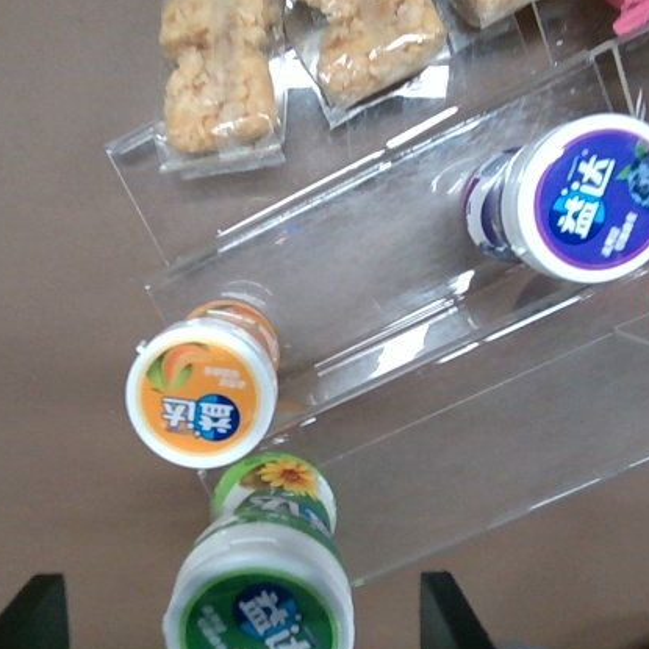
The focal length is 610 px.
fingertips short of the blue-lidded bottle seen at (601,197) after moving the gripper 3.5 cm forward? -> yes
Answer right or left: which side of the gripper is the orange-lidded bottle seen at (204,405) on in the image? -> left
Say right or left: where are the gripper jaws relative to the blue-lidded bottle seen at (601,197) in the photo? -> left
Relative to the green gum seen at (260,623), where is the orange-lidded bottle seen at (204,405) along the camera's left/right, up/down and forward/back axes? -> left 2.3 cm, up 5.9 cm, forward 5.1 cm
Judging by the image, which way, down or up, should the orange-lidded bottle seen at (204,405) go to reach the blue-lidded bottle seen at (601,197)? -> up
